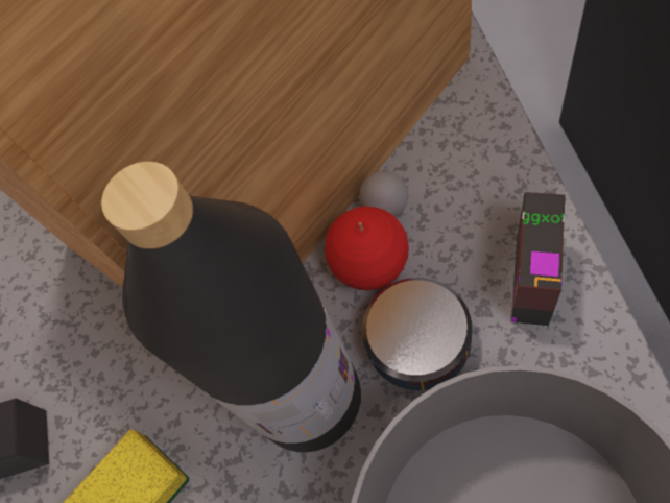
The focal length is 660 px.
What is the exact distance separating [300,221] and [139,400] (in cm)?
19.9

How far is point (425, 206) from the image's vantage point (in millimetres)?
590

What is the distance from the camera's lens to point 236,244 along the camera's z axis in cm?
29.0

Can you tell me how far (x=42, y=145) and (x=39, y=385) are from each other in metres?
0.337

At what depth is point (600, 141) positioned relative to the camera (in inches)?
51.41

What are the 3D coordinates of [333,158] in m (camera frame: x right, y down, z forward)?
(-0.001, -0.074, 0.533)

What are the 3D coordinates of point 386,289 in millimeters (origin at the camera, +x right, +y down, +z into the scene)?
(41, 30, 523)

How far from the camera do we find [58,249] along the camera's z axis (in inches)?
24.98

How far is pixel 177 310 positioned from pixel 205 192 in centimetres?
14.6

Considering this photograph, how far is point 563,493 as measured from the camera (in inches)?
18.24

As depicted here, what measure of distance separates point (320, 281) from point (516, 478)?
22.4 cm

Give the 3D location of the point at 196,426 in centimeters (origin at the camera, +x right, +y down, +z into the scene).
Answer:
(-11.1, 14.0, 53.6)

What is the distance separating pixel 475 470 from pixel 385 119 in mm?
296

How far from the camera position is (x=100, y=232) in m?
0.368

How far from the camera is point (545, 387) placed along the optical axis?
1.375ft

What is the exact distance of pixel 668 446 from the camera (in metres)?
0.364

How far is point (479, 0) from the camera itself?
1696mm
